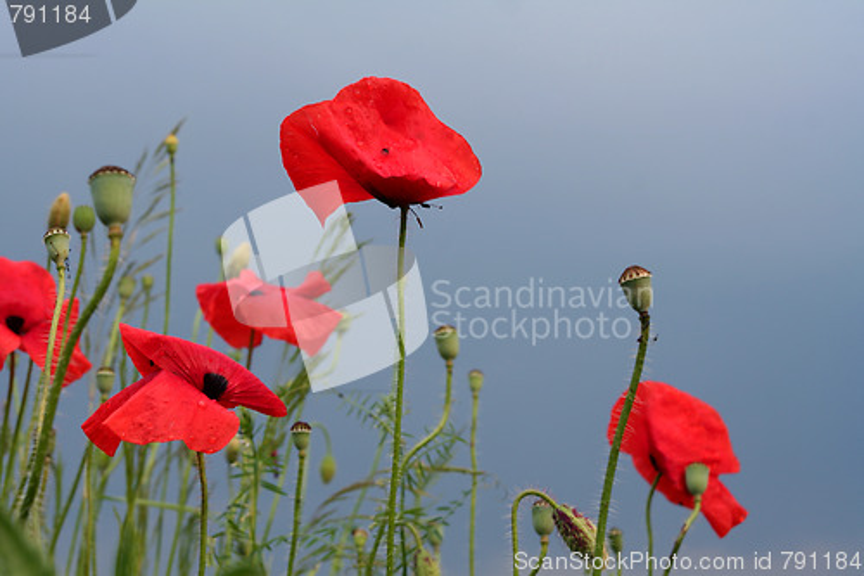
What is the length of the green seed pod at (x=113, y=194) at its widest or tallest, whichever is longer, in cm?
1.8
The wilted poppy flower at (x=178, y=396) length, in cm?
7.0
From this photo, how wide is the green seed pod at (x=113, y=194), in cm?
1.1
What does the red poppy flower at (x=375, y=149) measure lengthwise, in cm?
7.3
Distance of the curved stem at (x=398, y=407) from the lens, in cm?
45.0
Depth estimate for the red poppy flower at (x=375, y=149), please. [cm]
50.5
